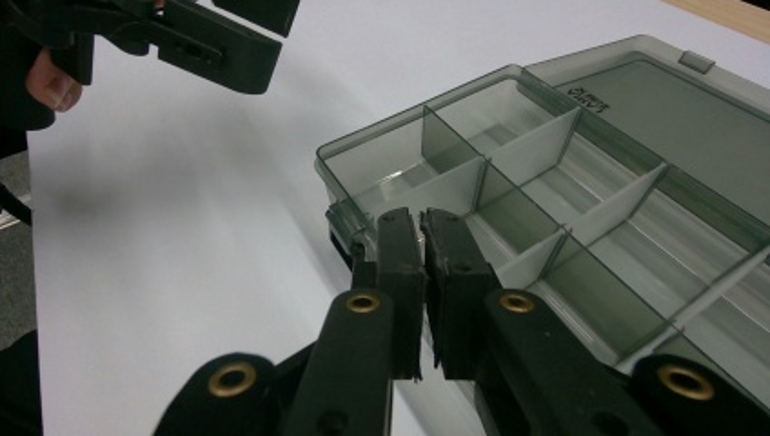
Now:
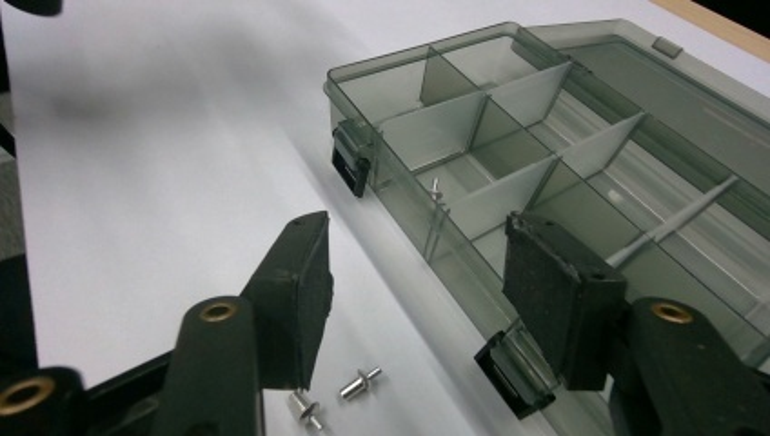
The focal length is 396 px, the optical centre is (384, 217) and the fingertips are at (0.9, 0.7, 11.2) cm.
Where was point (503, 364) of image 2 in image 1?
out of view
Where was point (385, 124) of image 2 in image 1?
[376, 209]
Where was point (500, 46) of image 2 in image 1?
[504, 89]
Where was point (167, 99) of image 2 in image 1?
[166, 186]
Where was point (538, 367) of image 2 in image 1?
out of view
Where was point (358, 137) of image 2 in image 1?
[349, 222]
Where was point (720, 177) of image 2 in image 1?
[762, 237]
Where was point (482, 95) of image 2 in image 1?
[481, 160]
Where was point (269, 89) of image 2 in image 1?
[267, 162]
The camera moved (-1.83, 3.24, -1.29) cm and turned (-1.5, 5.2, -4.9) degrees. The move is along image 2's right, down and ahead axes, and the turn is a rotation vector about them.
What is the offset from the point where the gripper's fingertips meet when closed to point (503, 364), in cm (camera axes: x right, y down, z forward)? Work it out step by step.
Match in image 1: out of view, so can't triangulate
Depth: about 13.4 cm
Right of the camera = (x - centre x) * depth / focal length = (503 - 384) * 13.4 / 396 = 4.0 cm
Down from the camera = (y - centre y) * depth / focal length = (364 - 217) * 13.4 / 396 = 5.0 cm
Offset = (right, down, depth) - fingertips = (4.0, 5.0, 13.4) - (0.9, 0.7, 11.2) = (3.1, 4.3, 2.2) cm
Would closing now pinch that exact spot? no
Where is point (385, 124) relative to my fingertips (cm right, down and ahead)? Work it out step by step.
Match in image 1: (376, 209)
Lens distortion: small
Corrected for the turn = (376, 209) rotated by (1.5, -5.2, 4.9) degrees = (341, 196)
Disparity in y = 196 - 124 = 72 px
Pixels from centre = 196 - 217 = -21 px
Depth = (focal length * move down - pixels from centre * move ahead) / disparity = (396 * 3.24 - (-21) * (-1.29)) / 72 = (1283.04 - 27.09) / 72 = 1255.95 / 72 = 17.4 cm
Right of the camera = (x - centre x) * depth / focal length = (385 - 384) * 17.4 / 396 = 0.0 cm
Down from the camera = (y - centre y) * depth / focal length = (124 - 217) * 17.4 / 396 = -4.1 cm
Offset = (right, down, depth) - fingertips = (0.0, -4.1, 17.4) - (0.9, 0.7, 11.2) = (-0.9, -4.8, 6.2) cm
Would closing now pinch that exact spot? no
